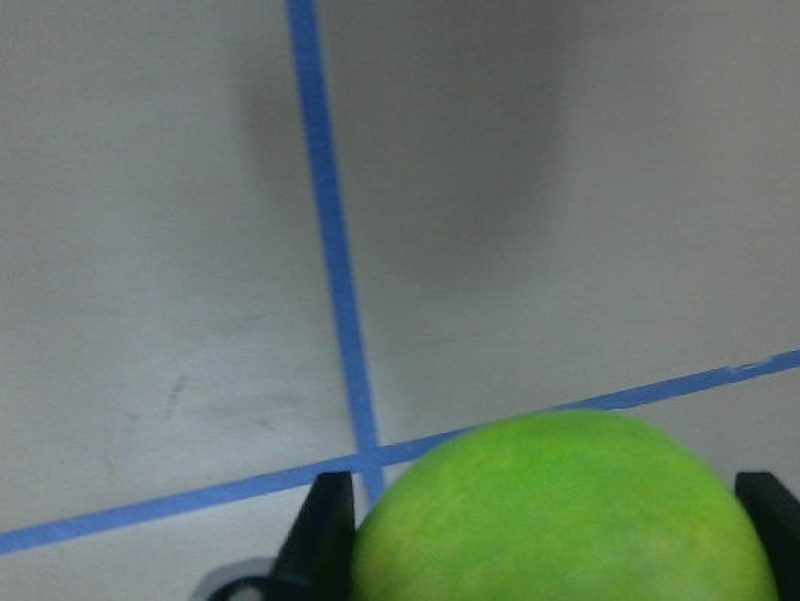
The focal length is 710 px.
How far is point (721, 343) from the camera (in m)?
0.34
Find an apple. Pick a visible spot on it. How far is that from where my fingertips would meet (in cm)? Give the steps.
Where the fingertips would meet: pixel (541, 491), depth ≈ 16.0 cm
Apple: pixel (569, 505), depth ≈ 13.9 cm
Ahead = object depth - fingertip depth = 13.9 - 16.0 = -2.1 cm
Right of the fingertips ≈ 0.4 cm
Down from the fingertips ≈ -0.5 cm
Total distance = √(ahead² + right² + down²) = √((-2.1)² + 0.4² + (-0.5)²) = 2.2 cm
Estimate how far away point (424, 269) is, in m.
0.29
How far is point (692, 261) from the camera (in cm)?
32.5
